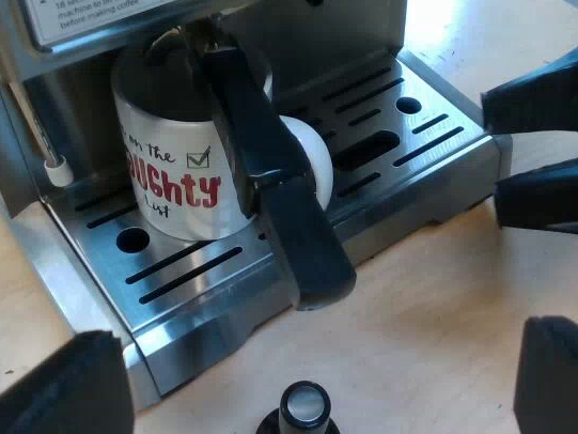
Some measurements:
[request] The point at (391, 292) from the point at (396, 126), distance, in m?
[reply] I get 0.12 m.
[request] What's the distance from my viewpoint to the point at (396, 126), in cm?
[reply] About 45 cm from the camera.
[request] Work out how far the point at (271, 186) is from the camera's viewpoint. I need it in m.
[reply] Roughly 0.23 m.
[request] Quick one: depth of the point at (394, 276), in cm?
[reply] Close to 44 cm.
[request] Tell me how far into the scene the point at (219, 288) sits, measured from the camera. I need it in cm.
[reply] It's roughly 36 cm from the lens.
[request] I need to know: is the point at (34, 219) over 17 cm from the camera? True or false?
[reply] true
